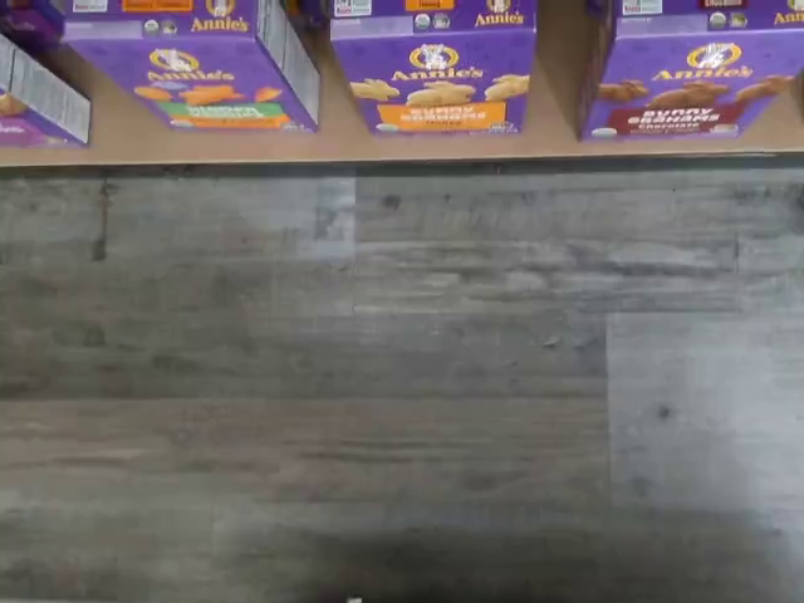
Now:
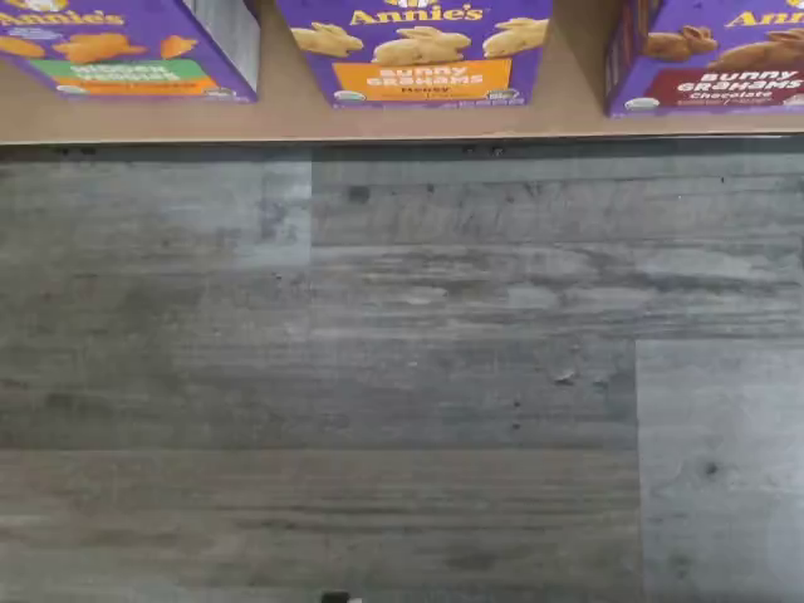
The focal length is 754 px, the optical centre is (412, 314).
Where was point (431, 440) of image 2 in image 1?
[448, 391]
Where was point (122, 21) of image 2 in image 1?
[233, 77]
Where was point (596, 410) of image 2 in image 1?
[575, 367]
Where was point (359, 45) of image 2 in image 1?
[397, 93]
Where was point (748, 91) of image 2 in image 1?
[680, 122]
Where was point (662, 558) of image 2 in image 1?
[627, 481]
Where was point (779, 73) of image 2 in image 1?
[700, 110]
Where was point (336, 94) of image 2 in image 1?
[377, 126]
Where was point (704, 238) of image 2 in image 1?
[659, 234]
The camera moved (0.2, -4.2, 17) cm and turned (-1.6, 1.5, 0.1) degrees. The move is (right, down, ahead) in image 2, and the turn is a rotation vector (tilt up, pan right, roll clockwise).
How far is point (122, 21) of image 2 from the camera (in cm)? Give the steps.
In image 1: (233, 77)
Lens distortion: small
Without the rotation = (233, 77) rotated by (1.6, -1.5, -0.1) degrees = (210, 52)
Shift in x = 210 - 122 = 88 px
Pixels from centre = 210 - 412 = -202 px
Depth = (focal length * move right - pixels from centre * move ahead) / shift = (754 * 0.2 - (-202) * 17) / 88 = (150.8 - (-3434)) / 88 = 3584.8 / 88 = 40.7 cm
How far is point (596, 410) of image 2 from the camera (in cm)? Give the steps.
In image 1: (575, 367)
Lens distortion: small
Without the rotation = (575, 367) rotated by (1.6, -1.5, -0.1) degrees = (554, 345)
Shift in y = 345 - 410 = -65 px
Pixels from centre = 345 - 314 = 31 px
Depth = (focal length * move down - pixels from centre * move ahead) / shift = (754 * (-4.2) - 31 * 17) / (-65) = (-3166.8 - 527) / (-65) = -3693.8 / (-65) = 56.8 cm
